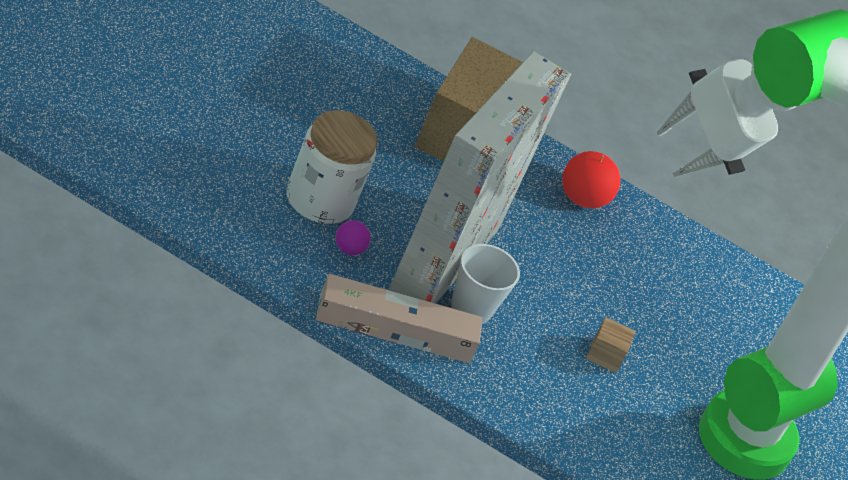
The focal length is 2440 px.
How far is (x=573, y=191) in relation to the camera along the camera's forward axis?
123.27 inches

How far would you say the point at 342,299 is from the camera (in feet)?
9.415

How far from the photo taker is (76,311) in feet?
12.449

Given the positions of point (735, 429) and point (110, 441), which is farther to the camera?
point (110, 441)

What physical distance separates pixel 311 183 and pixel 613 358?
0.424 metres

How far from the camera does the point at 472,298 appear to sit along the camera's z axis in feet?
9.587

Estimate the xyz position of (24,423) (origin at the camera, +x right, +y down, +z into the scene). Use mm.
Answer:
(-592, 272, 3615)

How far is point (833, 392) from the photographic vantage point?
113.52 inches

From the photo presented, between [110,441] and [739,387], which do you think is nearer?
[739,387]

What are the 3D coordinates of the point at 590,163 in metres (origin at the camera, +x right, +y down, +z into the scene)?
(0.213, -0.098, 3.125)

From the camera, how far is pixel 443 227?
9.340 feet

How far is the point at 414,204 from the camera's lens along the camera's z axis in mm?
3075

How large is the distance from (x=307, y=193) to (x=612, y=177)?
41.6 cm

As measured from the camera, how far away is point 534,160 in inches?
126.02

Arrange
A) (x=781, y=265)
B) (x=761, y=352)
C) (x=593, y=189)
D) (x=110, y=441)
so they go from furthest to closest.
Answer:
(x=781, y=265) → (x=110, y=441) → (x=593, y=189) → (x=761, y=352)

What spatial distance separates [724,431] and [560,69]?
1.557 feet

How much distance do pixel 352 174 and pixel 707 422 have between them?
0.520m
